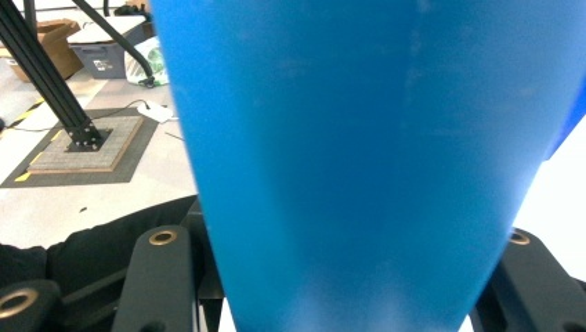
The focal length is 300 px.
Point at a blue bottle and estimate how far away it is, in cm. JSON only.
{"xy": [360, 159], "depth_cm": 4.3}
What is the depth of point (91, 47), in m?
1.759
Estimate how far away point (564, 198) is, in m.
0.334
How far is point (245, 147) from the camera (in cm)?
4.4
